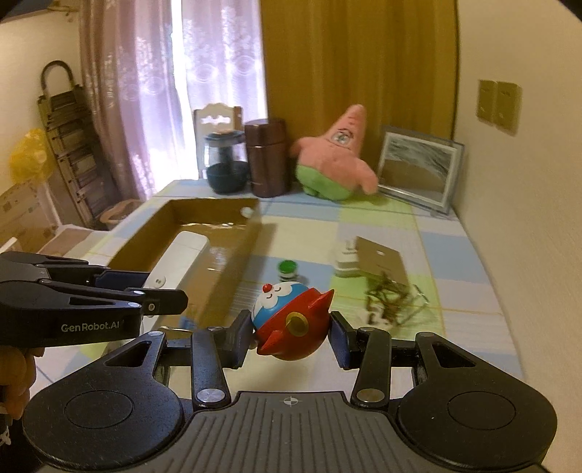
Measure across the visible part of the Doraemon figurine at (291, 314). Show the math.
Real size ~ 3.8 cm
Opposite edges: (282, 359), (298, 283)
Apparent size = sqrt((298 - 282)**2 + (359 - 283)**2) = 78 px
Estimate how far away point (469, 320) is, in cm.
33.0
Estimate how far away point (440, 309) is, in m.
0.355
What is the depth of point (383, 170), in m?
0.643
